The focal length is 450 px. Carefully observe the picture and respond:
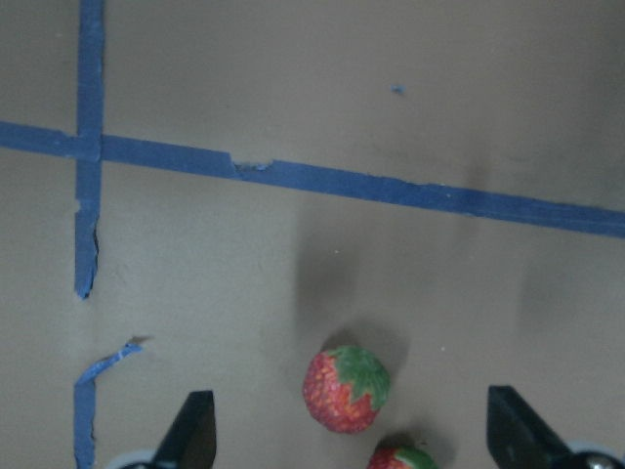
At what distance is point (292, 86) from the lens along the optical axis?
0.162 metres

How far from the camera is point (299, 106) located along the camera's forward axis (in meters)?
0.164

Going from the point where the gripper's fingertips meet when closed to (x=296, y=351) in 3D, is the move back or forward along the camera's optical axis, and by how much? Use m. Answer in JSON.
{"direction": "forward", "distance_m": 0.030}

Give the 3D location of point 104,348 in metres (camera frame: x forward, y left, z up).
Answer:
(0.194, 0.089, -0.048)

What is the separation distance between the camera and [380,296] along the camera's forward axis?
18.2 centimetres

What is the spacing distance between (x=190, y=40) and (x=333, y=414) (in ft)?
0.471

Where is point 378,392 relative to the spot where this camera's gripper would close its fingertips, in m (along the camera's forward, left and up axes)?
(0.008, -0.012, 0.000)

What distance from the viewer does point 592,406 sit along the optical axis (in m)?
0.190

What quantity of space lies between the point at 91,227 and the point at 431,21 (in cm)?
14.8

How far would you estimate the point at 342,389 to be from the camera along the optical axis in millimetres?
166

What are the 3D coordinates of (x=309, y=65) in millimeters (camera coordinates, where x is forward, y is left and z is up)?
(160, 2, 60)

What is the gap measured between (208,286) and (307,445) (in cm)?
8.5

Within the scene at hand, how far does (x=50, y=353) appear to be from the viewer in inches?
7.69

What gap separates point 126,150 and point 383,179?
9.7 centimetres

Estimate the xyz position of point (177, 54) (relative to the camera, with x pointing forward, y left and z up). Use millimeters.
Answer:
(161, 49, 65)

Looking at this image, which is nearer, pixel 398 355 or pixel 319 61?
pixel 319 61

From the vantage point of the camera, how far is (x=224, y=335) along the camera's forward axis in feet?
0.622

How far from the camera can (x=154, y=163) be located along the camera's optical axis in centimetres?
17.2

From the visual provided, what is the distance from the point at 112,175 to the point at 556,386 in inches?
7.80

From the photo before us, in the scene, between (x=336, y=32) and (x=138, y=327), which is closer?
(x=336, y=32)

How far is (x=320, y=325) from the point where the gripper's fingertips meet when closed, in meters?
0.035

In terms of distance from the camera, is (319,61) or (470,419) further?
(470,419)

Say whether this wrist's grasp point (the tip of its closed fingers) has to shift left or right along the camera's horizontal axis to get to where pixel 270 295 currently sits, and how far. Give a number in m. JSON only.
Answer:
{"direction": "left", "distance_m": 0.030}

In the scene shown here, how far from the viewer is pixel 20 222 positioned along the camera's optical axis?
18.0 cm

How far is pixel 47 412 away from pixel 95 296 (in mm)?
64
